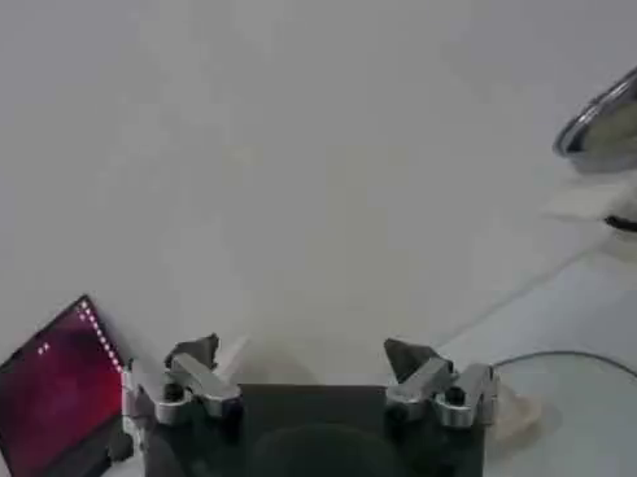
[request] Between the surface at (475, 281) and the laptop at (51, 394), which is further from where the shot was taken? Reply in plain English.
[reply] Of the laptop at (51, 394) and the surface at (475, 281), the more distant from the viewpoint is the laptop at (51, 394).
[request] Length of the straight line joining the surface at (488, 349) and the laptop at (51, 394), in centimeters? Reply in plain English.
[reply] The distance from the surface at (488, 349) to the laptop at (51, 394) is 84.2 cm.
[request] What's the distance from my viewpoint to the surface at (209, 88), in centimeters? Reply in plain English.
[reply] The surface at (209, 88) appears at a camera distance of 68.9 cm.
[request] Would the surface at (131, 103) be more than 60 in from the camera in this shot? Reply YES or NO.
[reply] NO
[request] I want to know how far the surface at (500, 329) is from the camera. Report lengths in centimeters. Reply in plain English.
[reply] The surface at (500, 329) sits 65.5 cm from the camera.
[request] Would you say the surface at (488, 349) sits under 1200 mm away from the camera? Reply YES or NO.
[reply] YES
